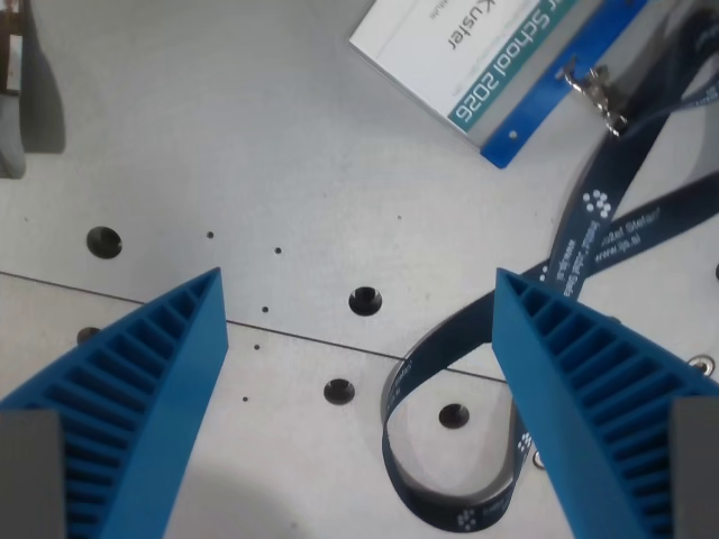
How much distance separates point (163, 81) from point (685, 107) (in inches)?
9.63

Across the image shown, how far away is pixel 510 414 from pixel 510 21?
0.218 m

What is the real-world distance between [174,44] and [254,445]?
23.2 cm

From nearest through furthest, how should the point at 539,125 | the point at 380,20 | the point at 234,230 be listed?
1. the point at 380,20
2. the point at 539,125
3. the point at 234,230

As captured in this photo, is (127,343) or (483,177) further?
(483,177)

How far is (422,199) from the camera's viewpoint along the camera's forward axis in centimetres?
34.6

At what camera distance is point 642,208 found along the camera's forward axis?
1.139 ft

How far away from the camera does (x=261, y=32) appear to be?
0.313m

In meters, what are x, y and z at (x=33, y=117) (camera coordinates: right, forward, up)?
(-0.158, 0.329, 0.076)

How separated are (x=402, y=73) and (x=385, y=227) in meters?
0.077

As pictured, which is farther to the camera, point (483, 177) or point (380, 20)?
point (483, 177)

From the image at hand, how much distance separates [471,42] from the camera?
0.314 metres

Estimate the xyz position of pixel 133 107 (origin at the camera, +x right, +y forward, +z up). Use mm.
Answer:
(-110, 327, 81)

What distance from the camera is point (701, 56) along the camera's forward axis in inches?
11.98

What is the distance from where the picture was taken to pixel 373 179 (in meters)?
0.342

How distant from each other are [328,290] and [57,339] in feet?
0.504

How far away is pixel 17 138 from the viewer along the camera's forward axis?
1.035ft

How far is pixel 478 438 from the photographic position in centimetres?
41.0

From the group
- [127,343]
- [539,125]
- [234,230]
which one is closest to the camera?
[127,343]

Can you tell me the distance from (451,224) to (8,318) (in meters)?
0.246

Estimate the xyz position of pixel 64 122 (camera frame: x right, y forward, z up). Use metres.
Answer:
(-0.144, 0.330, 0.074)

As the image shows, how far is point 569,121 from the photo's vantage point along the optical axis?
0.330m
